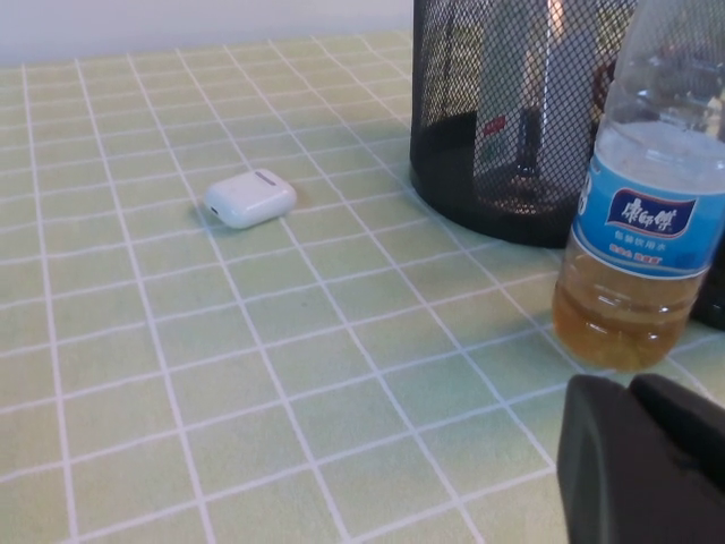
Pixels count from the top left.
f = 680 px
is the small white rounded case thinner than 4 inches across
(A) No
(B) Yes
(B) Yes
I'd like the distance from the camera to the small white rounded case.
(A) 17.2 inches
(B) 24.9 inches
(A) 17.2 inches
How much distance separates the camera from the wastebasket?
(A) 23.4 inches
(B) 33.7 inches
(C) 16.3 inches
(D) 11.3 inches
(C) 16.3 inches
